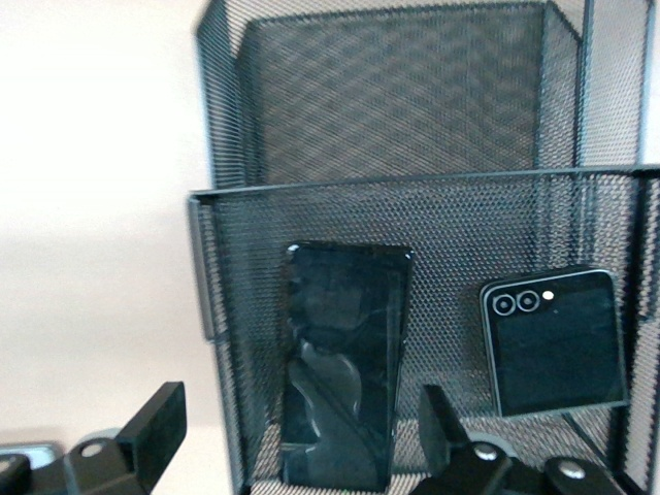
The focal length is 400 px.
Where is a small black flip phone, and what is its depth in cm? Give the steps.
Pixel: (556, 340)
Endpoints: (545, 274), (562, 409)
Span in the image = √((562 - 545)² + (409 - 274)²) = 136 px
Actual span ≈ 8.1 cm
Depth = focal length × actual span / span in the image = 400 × 8.1 / 136 = 23.8 cm
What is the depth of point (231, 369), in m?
0.24
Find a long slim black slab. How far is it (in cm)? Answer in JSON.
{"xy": [344, 361], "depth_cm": 23.0}
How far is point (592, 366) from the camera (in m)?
0.22
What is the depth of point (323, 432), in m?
0.24
